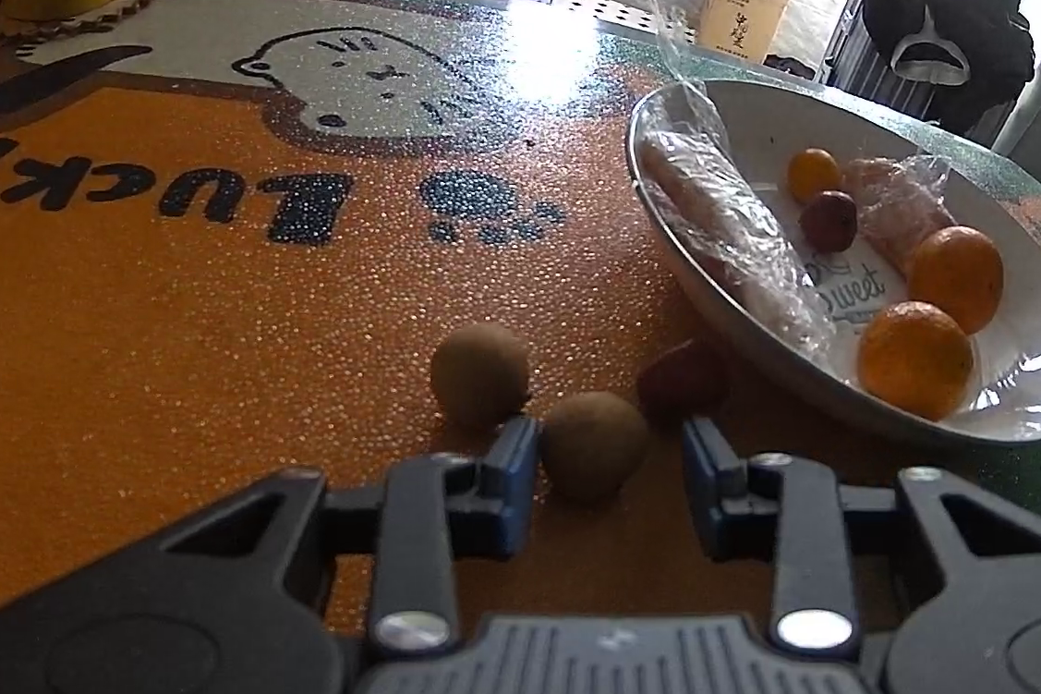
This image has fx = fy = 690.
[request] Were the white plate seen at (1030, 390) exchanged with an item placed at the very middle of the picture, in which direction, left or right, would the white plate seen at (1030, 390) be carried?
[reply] left
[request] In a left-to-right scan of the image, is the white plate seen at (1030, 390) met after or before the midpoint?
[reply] after
